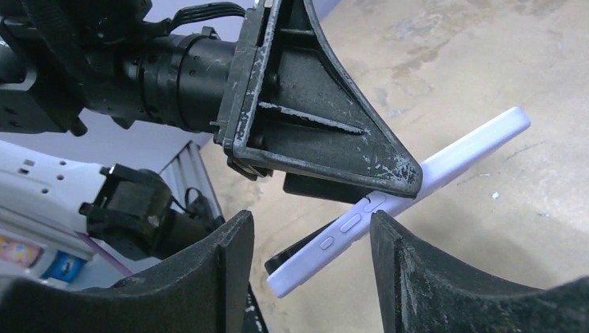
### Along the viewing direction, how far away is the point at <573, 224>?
Roughly 8.5in

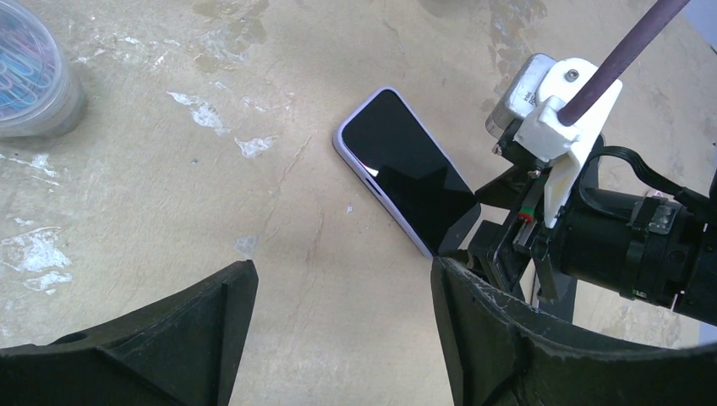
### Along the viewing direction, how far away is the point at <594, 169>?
Roughly 8.6in

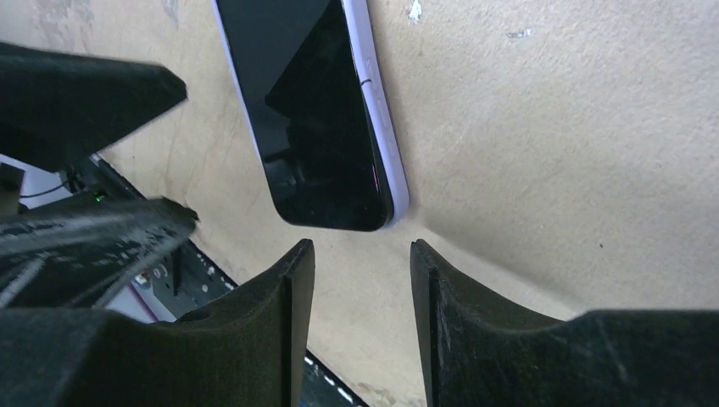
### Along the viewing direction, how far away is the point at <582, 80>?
Roughly 4.2in

